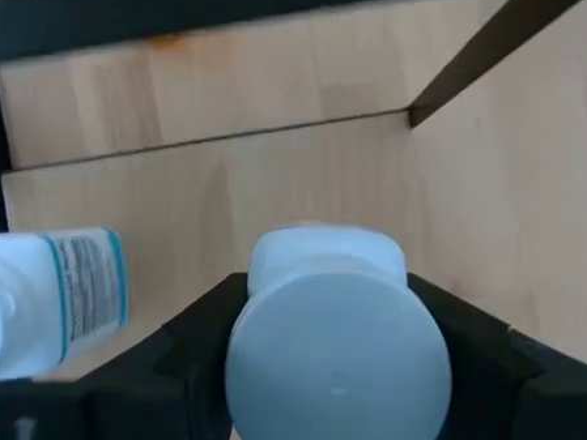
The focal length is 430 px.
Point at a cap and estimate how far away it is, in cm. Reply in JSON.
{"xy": [339, 371], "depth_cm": 7.0}
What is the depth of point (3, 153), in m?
0.252
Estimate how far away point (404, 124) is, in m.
0.191
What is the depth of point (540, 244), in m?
0.232
